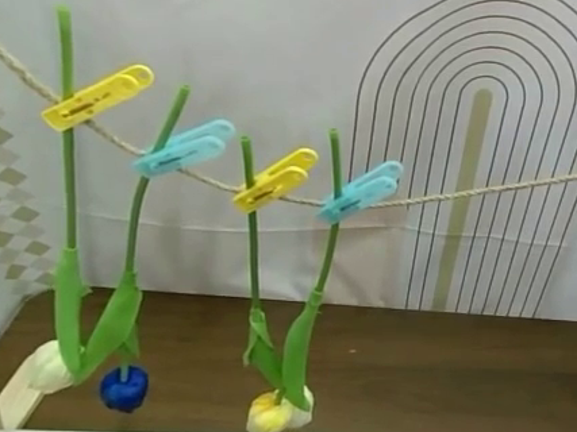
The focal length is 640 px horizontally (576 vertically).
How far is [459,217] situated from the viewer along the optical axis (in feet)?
2.216

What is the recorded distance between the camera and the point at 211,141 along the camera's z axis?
0.351m

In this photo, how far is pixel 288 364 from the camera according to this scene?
478 millimetres

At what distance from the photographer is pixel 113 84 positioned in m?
0.350

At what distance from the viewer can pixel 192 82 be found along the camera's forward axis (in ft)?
1.806

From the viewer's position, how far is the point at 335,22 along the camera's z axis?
1.707 ft

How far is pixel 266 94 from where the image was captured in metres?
0.563

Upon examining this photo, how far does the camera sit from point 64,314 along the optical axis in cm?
47.9

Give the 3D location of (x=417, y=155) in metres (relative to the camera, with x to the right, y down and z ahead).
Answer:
(0.124, -0.067, 0.629)

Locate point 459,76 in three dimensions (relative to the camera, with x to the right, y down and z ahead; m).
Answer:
(0.151, -0.141, 0.569)

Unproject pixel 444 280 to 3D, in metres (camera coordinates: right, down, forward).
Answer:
(0.177, 0.083, 0.731)

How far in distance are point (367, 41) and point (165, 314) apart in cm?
43.2

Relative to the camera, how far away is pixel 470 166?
0.629 meters

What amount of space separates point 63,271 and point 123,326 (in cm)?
5.8
